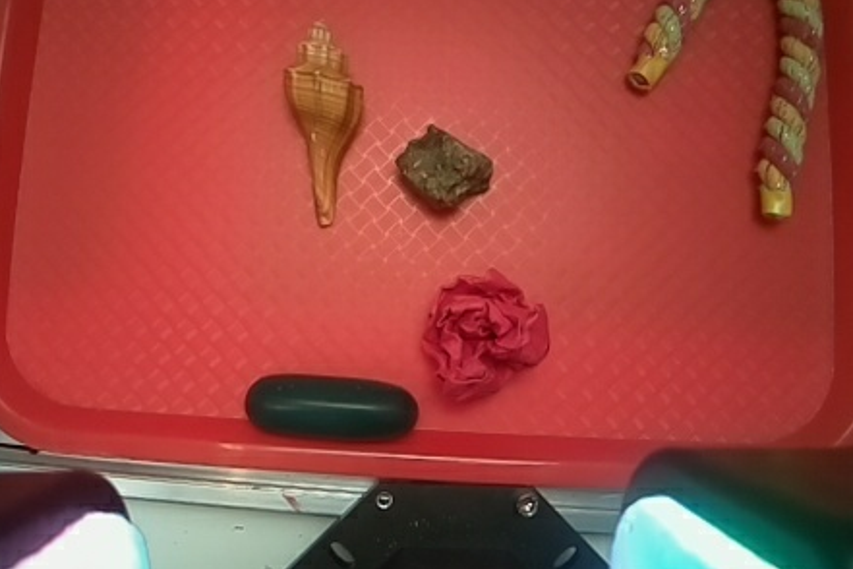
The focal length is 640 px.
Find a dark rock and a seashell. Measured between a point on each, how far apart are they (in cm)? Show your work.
Dark rock: pixel (443, 167), depth ≈ 27.1 cm
Seashell: pixel (325, 119), depth ≈ 27.4 cm
Difference across the image ≈ 5.5 cm
Depth difference = 27.4 - 27.1 = 0.3 cm
Distance = √(difference across the image² + depth difference²) = √(5.5² + 0.3²) = 5.5 cm
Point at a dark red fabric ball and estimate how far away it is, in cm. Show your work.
Location: (484, 333)
Opposite edges: (431, 365), (526, 301)
Apparent size = √((526 - 431)² + (365 - 301)²) = 115 px
Actual size ≈ 4.7 cm
Distance = focal length · actual size / apparent size = 640 · 4.7 / 115 = 26.2 cm
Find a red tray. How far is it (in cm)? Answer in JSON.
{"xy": [58, 368], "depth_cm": 28.9}
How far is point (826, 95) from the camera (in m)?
0.289
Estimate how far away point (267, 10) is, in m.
0.302
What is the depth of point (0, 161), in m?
0.291
